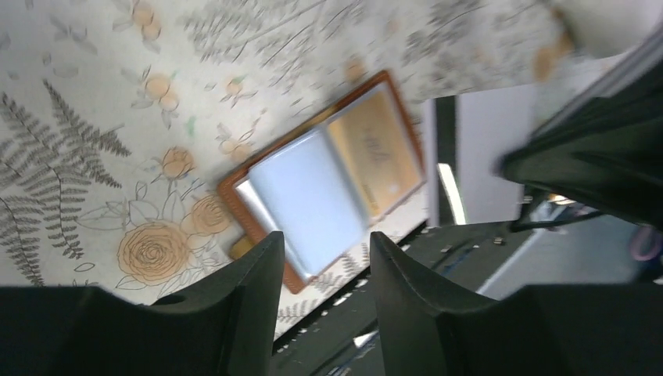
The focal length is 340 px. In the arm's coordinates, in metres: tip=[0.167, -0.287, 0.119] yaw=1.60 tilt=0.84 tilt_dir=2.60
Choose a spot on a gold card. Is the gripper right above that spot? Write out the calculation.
Gold card: pixel (367, 133)
Going straight down, the gripper lands at: (262, 198)
Offset right in the image ≈ 0.082 m
Offset up in the image ≈ 0.041 m
Image right, in the arm's axes = (cos(yaw), sin(yaw)) = (cos(1.60), sin(1.60)) = (-0.029, 1.000)
Image up, in the arm's axes = (-sin(yaw), cos(yaw)) = (-1.000, -0.029)
Move = offset right × image right + offset up × image up = 0.082 × (-0.029, 1.000) + 0.041 × (-1.000, -0.029) = (-0.043, 0.081) m
Target = tip + move = (0.167, -0.287) + (-0.043, 0.081) = (0.124, -0.206) m
Length of the move = √((-0.043)² + 0.081²) = 0.092 m
Lined up (within 0.02 m)? 0.092 ≥ 0.02, so no
